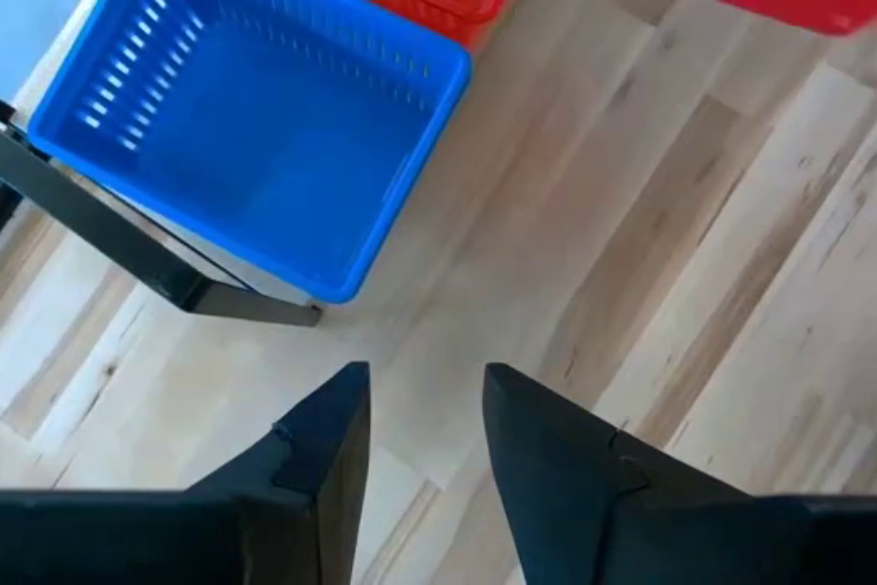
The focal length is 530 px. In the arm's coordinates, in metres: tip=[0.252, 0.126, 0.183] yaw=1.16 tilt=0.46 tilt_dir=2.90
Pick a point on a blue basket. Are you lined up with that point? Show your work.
Blue basket: at (252, 112)
Where the gripper would land: (436, 367)
Error right in the image ≈ -0.094 m
Error up in the image ≈ 0.133 m
Image right, in the arm's axes = (cos(yaw), sin(yaw)) = (cos(1.16), sin(1.16)) = (0.399, 0.917)
Image up, in the arm's axes = (-sin(yaw), cos(yaw)) = (-0.917, 0.399)
Move = error right × image right + error up × image up = -0.094 × (0.399, 0.917) + 0.133 × (-0.917, 0.399) = (-0.159, -0.033) m
Target = tip + move = (0.252, 0.126) + (-0.159, -0.033) = (0.093, 0.093) m
Length of the move = √((-0.159)² + (-0.033)²) = 0.162 m
Lined up (within 0.02 m)? 0.162 ≥ 0.02, so no
